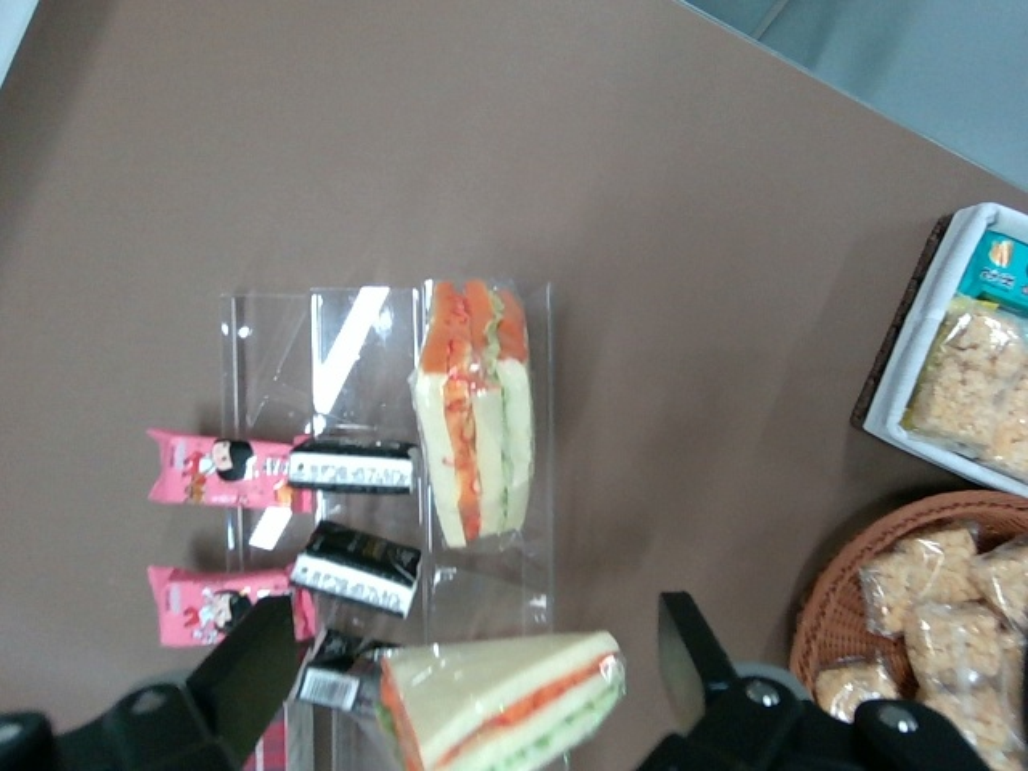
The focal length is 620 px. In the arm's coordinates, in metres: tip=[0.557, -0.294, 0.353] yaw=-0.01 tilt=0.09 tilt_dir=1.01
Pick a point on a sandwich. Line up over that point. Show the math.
Sandwich: at (473, 386)
Where the gripper would land: (489, 475)
Offset right in the image ≈ -0.005 m
Offset up in the image ≈ 0.047 m
Image right, in the arm's axes = (cos(yaw), sin(yaw)) = (cos(-0.01), sin(-0.01)) = (1.000, -0.010)
Image up, in the arm's axes = (-sin(yaw), cos(yaw)) = (0.010, 1.000)
Move = offset right * image right + offset up * image up = -0.005 * (1.000, -0.010) + 0.047 * (0.010, 1.000) = (-0.005, 0.047) m
Goal = tip + move = (0.557, -0.294) + (-0.005, 0.047) = (0.552, -0.247) m
Length of the move = sqrt((-0.005)^2 + 0.047^2) = 0.047 m
Lined up before the move (within 0.02 m)? 0.047 >= 0.02, so no
